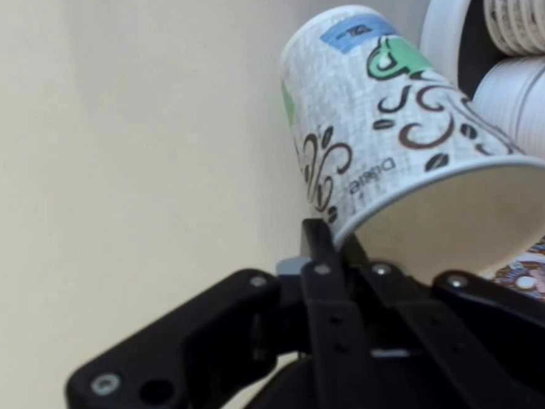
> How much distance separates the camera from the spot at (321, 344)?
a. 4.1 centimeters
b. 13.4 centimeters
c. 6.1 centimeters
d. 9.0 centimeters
d
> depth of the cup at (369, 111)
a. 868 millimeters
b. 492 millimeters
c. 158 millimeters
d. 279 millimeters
c
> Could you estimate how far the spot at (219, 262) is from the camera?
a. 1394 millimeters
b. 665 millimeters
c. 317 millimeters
c
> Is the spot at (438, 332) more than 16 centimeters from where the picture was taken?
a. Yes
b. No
b
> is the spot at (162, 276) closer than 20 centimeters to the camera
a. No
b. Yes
a
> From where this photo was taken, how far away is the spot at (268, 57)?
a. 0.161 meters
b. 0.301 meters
b
